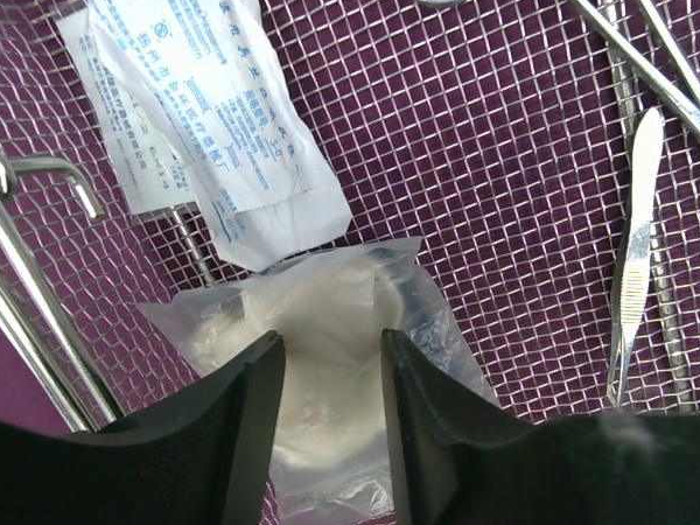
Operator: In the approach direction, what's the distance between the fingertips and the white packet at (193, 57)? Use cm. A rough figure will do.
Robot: 5
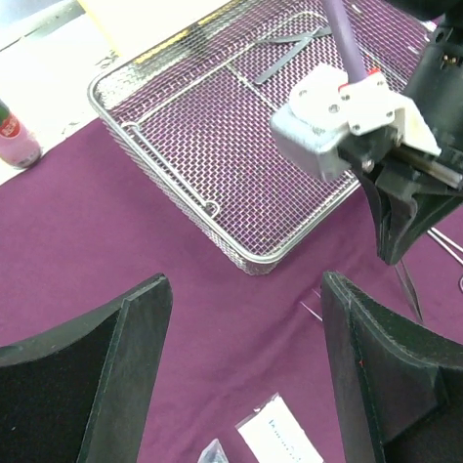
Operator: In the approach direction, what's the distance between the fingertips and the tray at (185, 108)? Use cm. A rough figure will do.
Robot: 31
